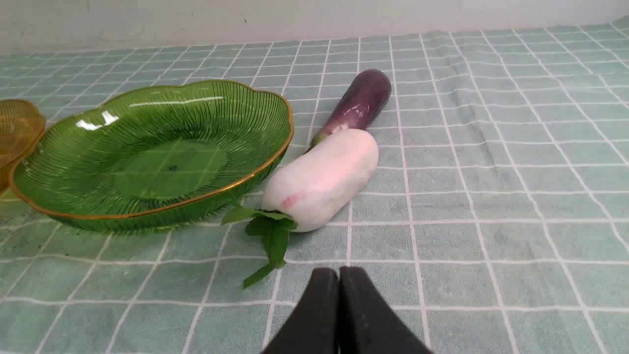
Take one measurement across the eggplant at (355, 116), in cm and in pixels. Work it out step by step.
Physical size ≈ 3.9 cm
Edge pixels: (337, 104), (368, 126)
Apparent size = √((368 − 337)² + (126 − 104)²) = 38 px
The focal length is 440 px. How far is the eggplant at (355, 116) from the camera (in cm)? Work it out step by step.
Depth = focal length × physical size ÷ apparent size = 440 × 3.9 ÷ 38 = 45.2 cm
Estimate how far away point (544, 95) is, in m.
0.515
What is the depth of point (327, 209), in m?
0.331
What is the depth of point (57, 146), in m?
0.440
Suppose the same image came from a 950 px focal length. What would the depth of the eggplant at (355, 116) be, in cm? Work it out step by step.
Depth = focal length × physical size ÷ apparent size = 950 × 3.9 ÷ 38 = 97.5 cm
